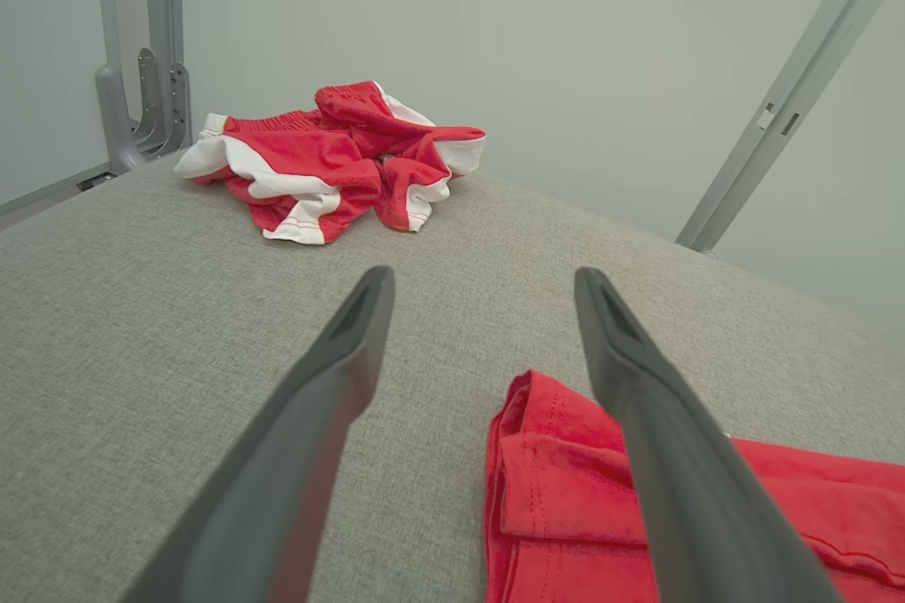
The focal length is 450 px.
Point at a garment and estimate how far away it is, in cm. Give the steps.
Location: (329, 162)
Edge pixels: (199, 182), (483, 143)
Apparent span = √((483 − 199)² + (182 − 143)²) = 287 px
Actual span ≈ 21.1 cm
Distance from the camera = focal length × actual span ÷ apparent span = 450 × 21.1 ÷ 287 = 33.1 cm
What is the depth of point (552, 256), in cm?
36.0
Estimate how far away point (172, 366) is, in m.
0.201
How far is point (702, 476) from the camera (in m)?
0.063
